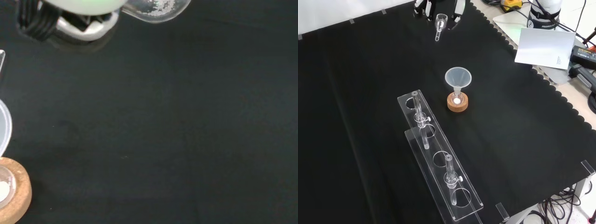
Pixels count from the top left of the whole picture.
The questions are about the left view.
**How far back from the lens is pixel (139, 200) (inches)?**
About 15.0 inches.

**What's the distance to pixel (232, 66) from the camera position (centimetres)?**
57.5 centimetres or so.

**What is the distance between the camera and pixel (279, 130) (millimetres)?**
Somewhere near 512 millimetres.

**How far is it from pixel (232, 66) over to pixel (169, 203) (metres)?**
About 0.317 metres.

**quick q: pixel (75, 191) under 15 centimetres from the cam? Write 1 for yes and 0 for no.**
0

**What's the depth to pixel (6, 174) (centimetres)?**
Pixel (6, 174) sits about 31.7 centimetres away.

